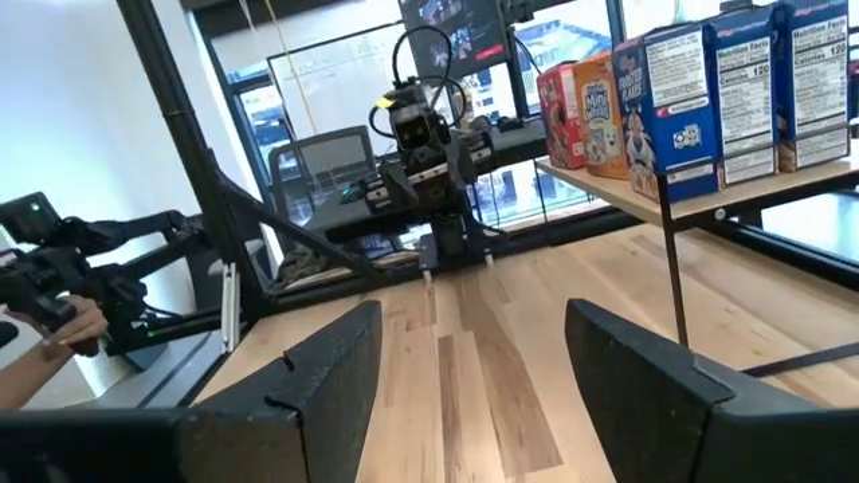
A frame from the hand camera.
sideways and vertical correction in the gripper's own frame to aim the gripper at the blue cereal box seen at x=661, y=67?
Right by 5.7 inches and up by 2.5 inches
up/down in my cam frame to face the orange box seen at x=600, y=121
Up
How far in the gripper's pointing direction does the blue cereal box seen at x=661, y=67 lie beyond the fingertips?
9.0 inches
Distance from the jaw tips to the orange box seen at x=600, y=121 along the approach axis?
14.4 inches
